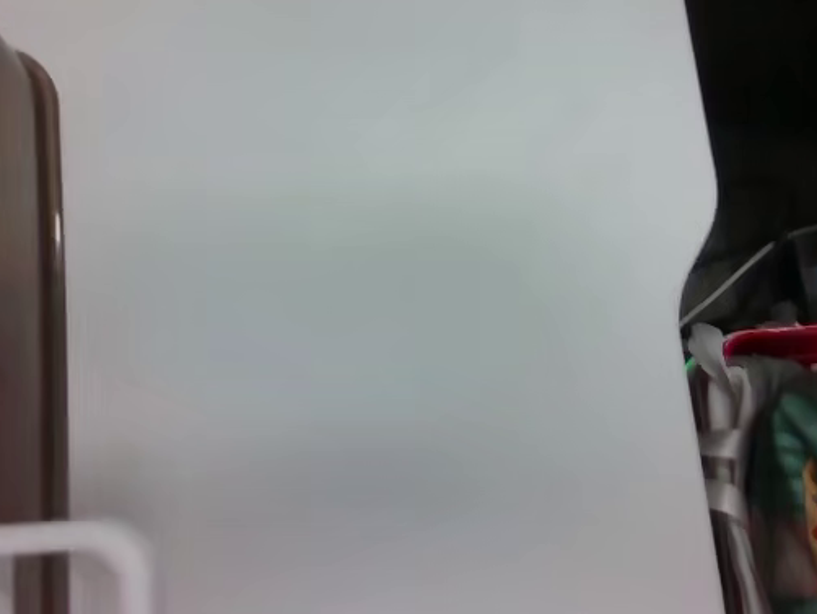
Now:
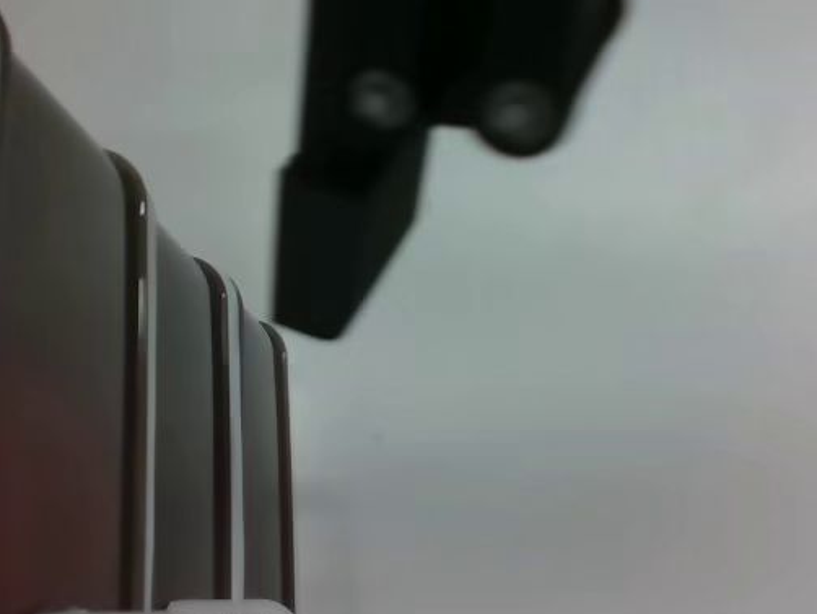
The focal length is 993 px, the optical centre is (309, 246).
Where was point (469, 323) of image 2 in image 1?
[200, 261]
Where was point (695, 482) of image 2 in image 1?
[413, 401]
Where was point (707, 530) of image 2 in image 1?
[423, 446]
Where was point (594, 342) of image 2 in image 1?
[319, 273]
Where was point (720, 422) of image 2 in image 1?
[435, 342]
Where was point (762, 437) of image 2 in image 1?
[473, 354]
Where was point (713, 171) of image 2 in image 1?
[427, 102]
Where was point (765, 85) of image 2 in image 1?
[474, 16]
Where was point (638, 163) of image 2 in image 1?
[357, 96]
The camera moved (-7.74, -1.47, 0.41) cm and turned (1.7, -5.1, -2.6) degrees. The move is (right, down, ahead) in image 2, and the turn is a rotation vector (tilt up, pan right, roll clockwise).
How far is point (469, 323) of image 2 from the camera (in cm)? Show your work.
In image 1: (200, 261)
Lens distortion: small
Without the rotation = (200, 261) rotated by (-1.7, 5.1, 2.6) degrees = (288, 287)
Shift in x = 288 − 469 = -181 px
Pixels from centre = 288 − 309 = -21 px
Depth = (focal length × move right − pixels from centre × move ahead) / shift = (993 × (-7.74) − (-21) × 0.41) / (-181) = (-7685.82 − (-8.61)) / (-181) = -7677.21 / (-181) = 42.4 cm
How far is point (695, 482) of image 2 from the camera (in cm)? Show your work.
In image 1: (413, 401)
Lens distortion: small
Without the rotation = (413, 401) rotated by (-1.7, 5.1, 2.6) degrees = (496, 440)
Shift in x = 496 − 695 = -199 px
Pixels from centre = 496 − 309 = 187 px
Depth = (focal length × move right − pixels from centre × move ahead) / shift = (993 × (-7.74) − 187 × 0.41) / (-199) = (-7685.82 − 76.67) / (-199) = -7762.49 / (-199) = 39.0 cm
